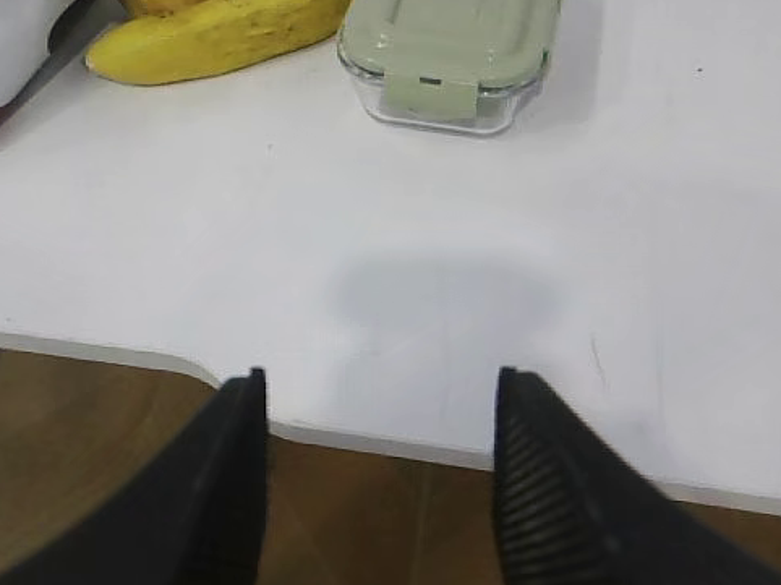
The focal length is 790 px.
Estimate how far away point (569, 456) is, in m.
0.09
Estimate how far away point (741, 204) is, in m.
0.39
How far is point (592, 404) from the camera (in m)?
0.33
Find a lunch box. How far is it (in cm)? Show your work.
Position in the image: (460, 10)
Opposite edges: (352, 0), (555, 36)
Apparent span = sqrt((555 - 352)^2 + (36 - 0)^2) = 206 px
Actual span: about 10.0 cm
Depth = focal length * actual span / apparent span = 790 * 10.0 / 206 = 38.3 cm
